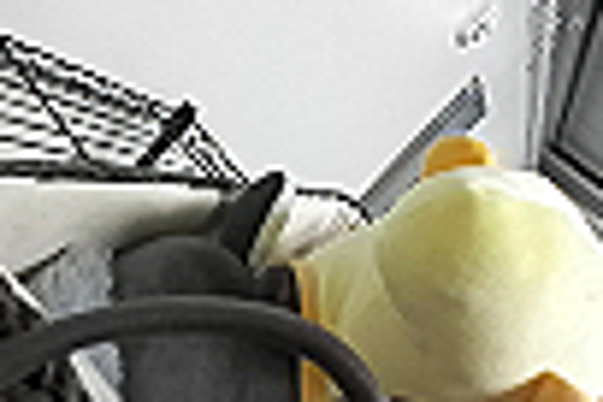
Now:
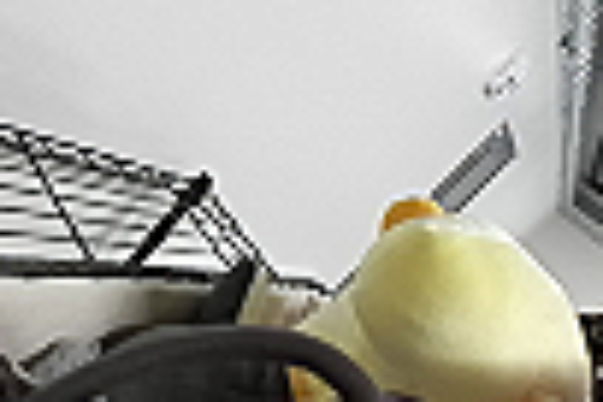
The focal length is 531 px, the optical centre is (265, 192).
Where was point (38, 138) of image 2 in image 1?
[23, 48]
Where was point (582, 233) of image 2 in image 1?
hidden
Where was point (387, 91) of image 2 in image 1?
[366, 30]
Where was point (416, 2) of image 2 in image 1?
out of view
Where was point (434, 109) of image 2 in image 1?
[411, 55]
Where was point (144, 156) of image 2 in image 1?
[130, 80]
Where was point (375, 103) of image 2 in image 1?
[355, 42]
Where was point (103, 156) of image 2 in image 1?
[88, 75]
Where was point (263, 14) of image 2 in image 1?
out of view
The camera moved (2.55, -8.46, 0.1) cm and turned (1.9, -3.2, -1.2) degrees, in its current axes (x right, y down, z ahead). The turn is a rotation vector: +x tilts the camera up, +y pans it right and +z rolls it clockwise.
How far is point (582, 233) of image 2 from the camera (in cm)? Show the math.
In image 1: hidden, so can't triangulate
Depth ~ 411.1 cm
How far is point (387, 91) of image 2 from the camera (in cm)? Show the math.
In image 1: (366, 30)
Lens distortion: small
Without the rotation = (366, 30) rotated by (-1.9, 3.2, 1.2) degrees = (399, 50)
Disparity in y = 50 - 91 = -41 px
Pixels from centre = 50 - 192 = -142 px
Depth = (focal length * move down - pixels from centre * move ahead) / disparity = (531 * (-8.46) - (-142) * 0.1) / (-41) = (-4492.26 - (-14.2)) / (-41) = -4478.06 / (-41) = 109.2 cm
